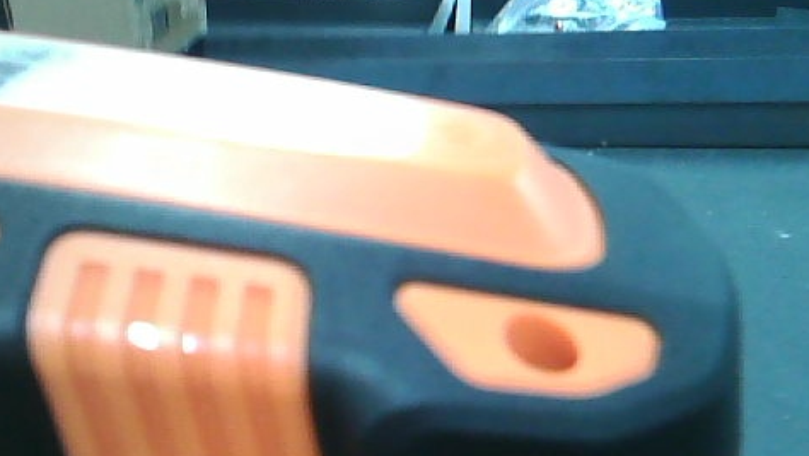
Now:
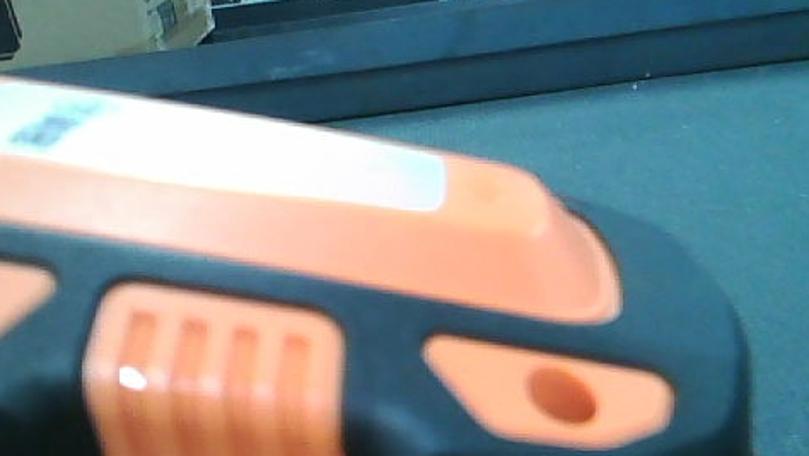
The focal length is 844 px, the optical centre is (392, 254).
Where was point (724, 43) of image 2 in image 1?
[679, 124]
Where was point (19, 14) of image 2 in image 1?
[15, 11]
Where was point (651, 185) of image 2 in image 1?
hidden
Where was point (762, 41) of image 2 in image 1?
[714, 127]
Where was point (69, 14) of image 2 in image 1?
[62, 12]
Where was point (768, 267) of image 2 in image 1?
hidden
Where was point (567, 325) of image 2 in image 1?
moved
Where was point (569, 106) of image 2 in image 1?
hidden
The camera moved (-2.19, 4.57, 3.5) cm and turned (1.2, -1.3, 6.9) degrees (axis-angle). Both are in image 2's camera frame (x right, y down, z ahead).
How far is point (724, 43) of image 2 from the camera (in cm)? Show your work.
In image 1: (679, 124)
Lens distortion: small
Without the rotation = (679, 124) rotated by (-1.2, 1.3, -6.9) degrees = (683, 106)
Disparity in y = 106 − 43 = 63 px
Pixels from centre = 106 − 254 = -148 px
Depth = (focal length × move down − pixels from centre × move ahead) ÷ disparity = (844 × 4.57 − (-148) × 3.5) ÷ 63 = (3857.08 − (-518)) ÷ 63 = 4375.08 ÷ 63 = 69.4 cm
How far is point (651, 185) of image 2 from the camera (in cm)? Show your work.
In image 1: hidden, so can't triangulate
Depth ≈ 51.8 cm
